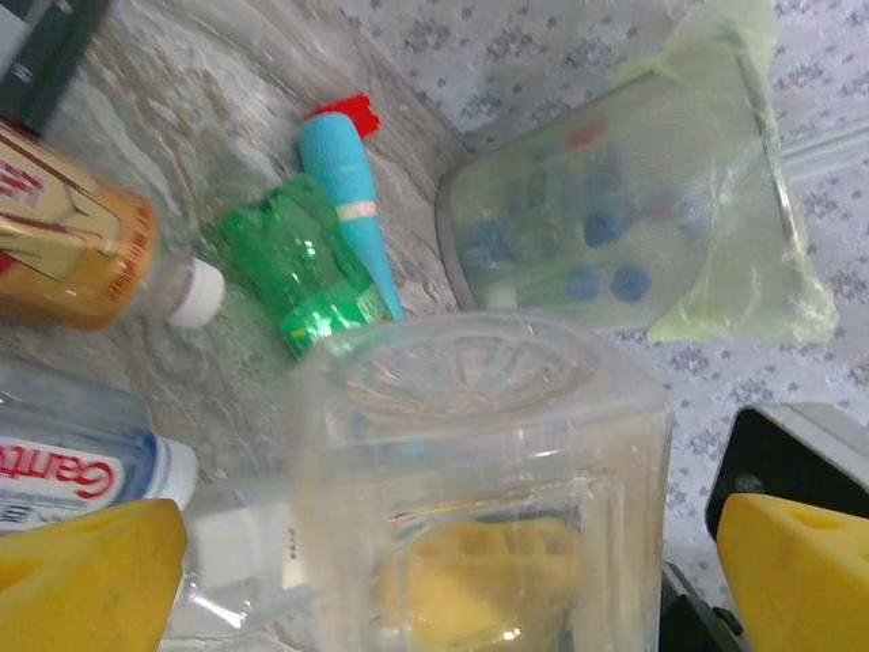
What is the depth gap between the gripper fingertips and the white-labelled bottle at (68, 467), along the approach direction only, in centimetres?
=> 5.4 centimetres forward.
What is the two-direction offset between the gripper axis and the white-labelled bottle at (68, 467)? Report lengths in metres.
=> You'd move 0.114 metres left and 0.035 metres down.
